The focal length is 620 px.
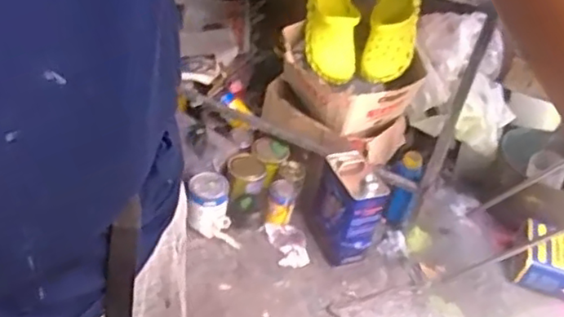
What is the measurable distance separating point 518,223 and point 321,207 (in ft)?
2.02

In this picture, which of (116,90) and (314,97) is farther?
(314,97)

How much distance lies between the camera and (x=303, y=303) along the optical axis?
61.71 inches

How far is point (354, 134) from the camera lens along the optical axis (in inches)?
65.29

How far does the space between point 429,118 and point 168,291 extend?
4.345 ft

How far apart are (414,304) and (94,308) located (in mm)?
1207

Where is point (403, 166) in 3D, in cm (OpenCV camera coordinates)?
(33.0, 2.2, 171.5)

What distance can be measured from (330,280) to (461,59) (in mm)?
754

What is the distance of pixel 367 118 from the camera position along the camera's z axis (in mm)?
1642

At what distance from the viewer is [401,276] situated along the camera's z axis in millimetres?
1805

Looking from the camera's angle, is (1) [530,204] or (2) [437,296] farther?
(1) [530,204]

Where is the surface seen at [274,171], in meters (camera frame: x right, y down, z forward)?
(-0.021, 0.036, 1.743)

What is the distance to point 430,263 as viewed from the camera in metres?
1.76

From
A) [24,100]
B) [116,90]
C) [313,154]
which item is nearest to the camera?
[24,100]

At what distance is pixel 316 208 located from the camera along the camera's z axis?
1.70 metres

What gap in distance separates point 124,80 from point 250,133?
4.860 feet

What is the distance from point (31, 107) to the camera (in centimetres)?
30.4

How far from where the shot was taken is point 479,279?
173.4 centimetres

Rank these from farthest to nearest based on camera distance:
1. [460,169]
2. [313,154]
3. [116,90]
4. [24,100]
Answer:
[460,169] → [313,154] → [116,90] → [24,100]

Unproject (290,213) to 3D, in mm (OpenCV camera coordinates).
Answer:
(22, 151, 1702)

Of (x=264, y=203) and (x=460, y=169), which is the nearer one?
(x=264, y=203)

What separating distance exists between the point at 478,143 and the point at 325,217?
535 mm

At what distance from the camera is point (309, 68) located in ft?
5.35
